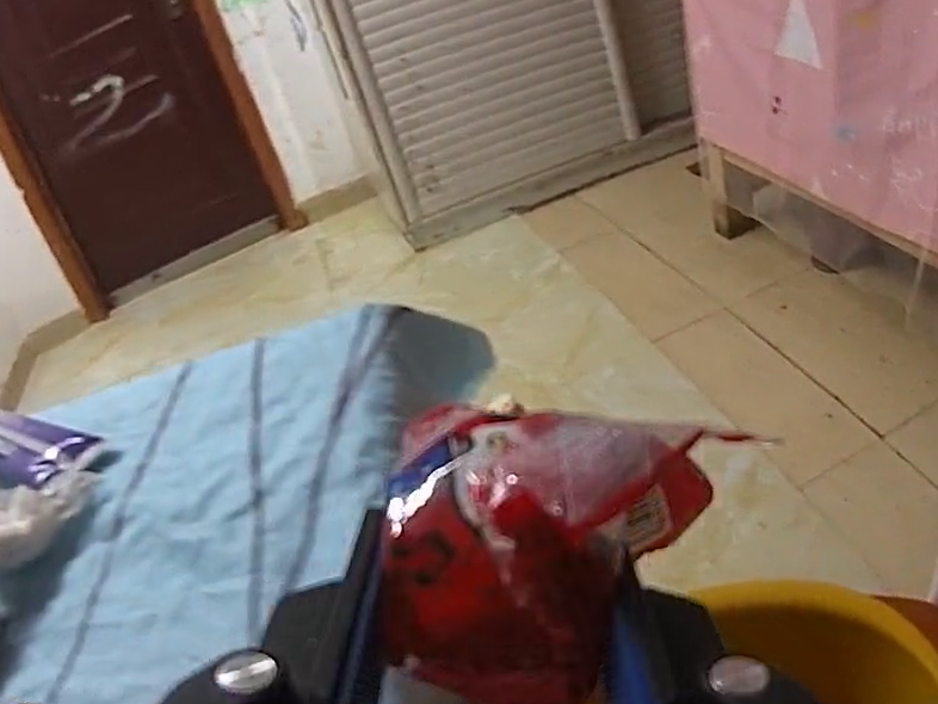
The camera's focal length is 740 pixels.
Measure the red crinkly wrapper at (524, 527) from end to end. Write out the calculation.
True size ≈ 4.5 cm
Opposite edges: (435, 687), (585, 418)
Apparent size = sqrt((585 - 435)^2 + (687 - 418)^2) = 308 px
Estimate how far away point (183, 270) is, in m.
2.556
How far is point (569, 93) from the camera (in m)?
2.035
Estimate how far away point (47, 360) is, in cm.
234.9
